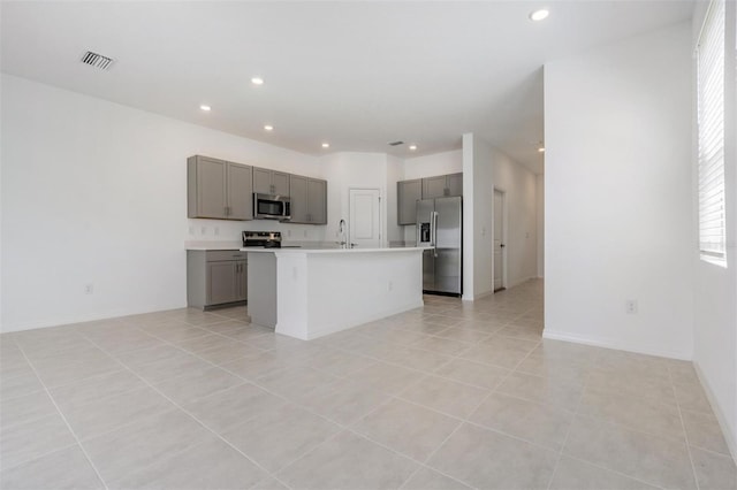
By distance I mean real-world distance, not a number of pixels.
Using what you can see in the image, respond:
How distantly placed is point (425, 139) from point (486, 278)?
284 centimetres

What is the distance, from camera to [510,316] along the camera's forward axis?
14.8 ft

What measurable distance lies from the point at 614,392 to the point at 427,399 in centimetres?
125

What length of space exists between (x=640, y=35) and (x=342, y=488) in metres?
4.17

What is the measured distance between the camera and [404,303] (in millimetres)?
4902

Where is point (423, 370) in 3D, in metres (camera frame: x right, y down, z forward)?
(0.43, 0.98, 2.63)

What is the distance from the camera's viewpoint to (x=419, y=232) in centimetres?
677

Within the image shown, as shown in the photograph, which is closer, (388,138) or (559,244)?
(559,244)

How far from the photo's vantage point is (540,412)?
1984mm

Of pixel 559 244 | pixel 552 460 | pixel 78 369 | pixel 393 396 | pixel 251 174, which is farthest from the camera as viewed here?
pixel 251 174

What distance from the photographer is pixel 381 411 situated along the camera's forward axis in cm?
201

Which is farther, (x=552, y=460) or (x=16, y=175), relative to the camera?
(x=16, y=175)

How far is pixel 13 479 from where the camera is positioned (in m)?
1.44

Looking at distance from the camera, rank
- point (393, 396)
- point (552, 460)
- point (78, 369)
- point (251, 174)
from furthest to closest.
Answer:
1. point (251, 174)
2. point (78, 369)
3. point (393, 396)
4. point (552, 460)

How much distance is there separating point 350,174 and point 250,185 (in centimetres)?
214

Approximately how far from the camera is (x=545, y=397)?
2.18 meters

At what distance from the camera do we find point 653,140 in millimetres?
2971

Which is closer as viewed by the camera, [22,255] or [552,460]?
[552,460]

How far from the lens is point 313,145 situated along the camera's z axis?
21.4ft

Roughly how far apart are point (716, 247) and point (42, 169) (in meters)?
6.35

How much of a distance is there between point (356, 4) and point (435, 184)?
459cm

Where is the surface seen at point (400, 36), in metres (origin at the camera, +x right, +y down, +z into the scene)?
(0.28, -1.87, 3.02)

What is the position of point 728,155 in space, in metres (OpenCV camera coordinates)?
(1.94, -0.48, 1.82)
